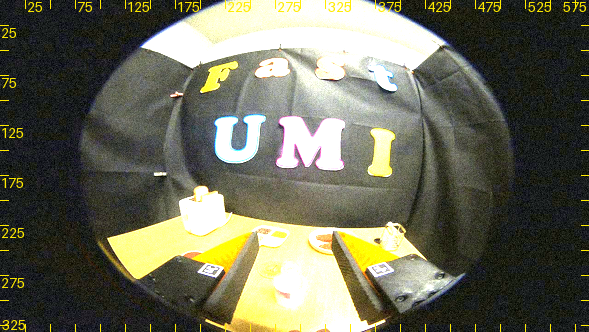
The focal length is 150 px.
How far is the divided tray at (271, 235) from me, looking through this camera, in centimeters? 58.5 cm
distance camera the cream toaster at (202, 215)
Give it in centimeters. 49.7 cm
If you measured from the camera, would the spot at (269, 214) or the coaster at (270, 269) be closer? the coaster at (270, 269)
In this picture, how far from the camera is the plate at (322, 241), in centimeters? 55.6 cm
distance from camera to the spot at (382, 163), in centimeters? 71.8 cm
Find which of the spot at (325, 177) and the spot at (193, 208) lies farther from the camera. the spot at (325, 177)
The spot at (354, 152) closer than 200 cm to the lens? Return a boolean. true
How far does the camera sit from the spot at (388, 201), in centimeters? 72.5 cm
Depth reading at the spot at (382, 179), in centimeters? 72.2 cm
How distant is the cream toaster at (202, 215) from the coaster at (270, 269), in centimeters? 36.7 cm
